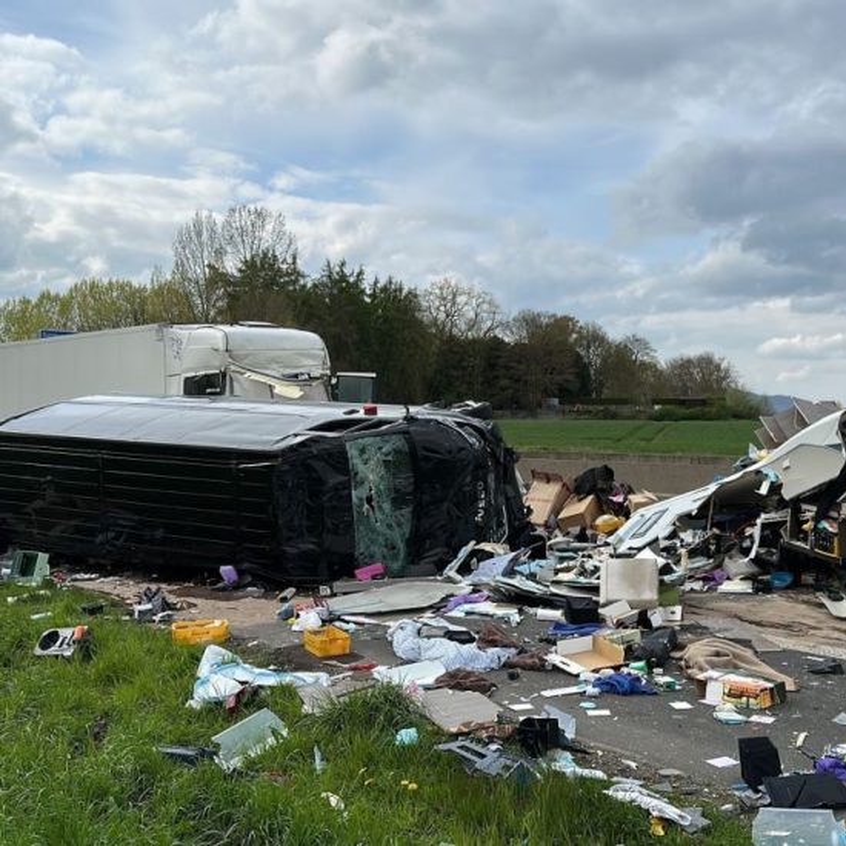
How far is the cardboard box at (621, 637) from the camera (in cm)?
687.5
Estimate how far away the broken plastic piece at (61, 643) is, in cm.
675.8
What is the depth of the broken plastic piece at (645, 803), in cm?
399.5
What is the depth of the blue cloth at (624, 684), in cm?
606.6
